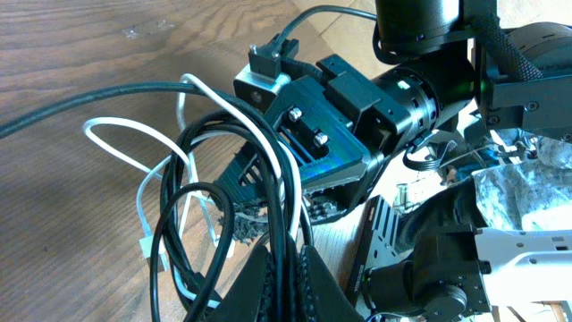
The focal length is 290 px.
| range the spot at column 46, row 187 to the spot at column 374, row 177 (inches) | 10 |
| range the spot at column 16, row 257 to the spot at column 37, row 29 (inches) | 9 |
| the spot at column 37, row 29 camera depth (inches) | 11 |
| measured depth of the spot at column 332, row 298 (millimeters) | 63 |
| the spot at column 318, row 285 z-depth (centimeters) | 7 |
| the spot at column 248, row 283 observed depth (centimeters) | 7 |
